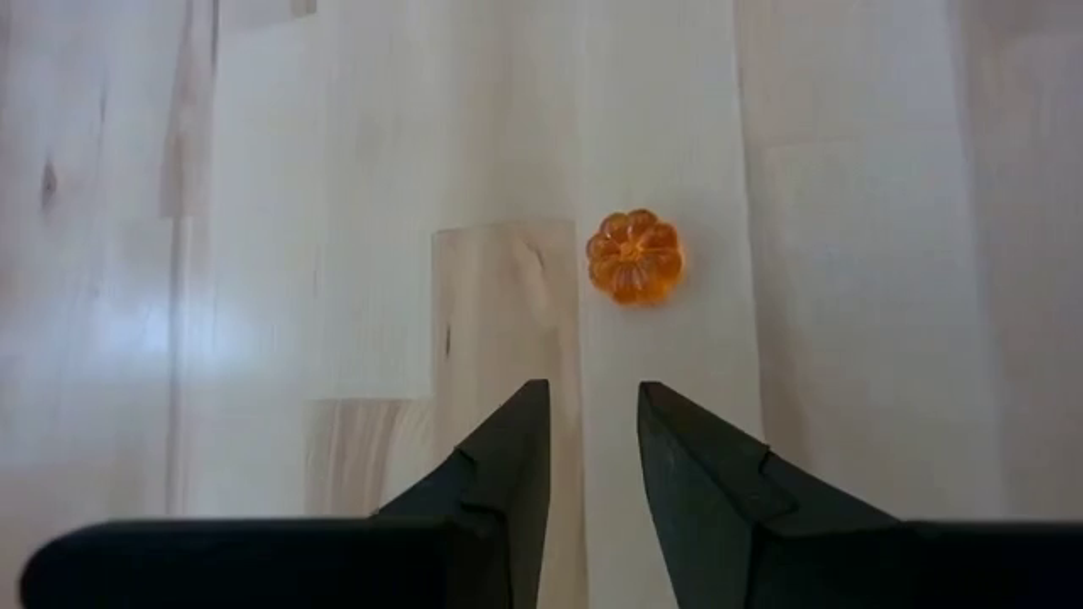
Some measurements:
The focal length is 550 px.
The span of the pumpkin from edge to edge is 2.3 centimeters.
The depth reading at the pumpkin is 13.2 centimeters.
